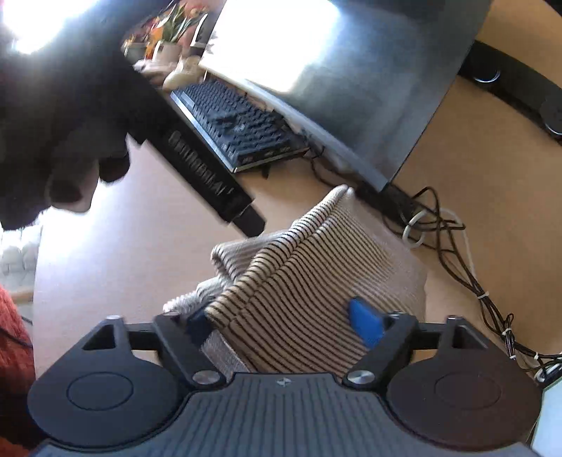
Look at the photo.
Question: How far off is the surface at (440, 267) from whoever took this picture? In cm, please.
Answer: 34 centimeters

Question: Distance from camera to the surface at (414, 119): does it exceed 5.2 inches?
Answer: Yes

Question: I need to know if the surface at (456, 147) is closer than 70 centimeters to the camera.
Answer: Yes

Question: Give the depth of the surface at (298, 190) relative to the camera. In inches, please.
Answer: 14 inches

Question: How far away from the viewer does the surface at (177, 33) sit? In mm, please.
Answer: 816 millimeters

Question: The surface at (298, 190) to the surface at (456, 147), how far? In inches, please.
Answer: 11 inches

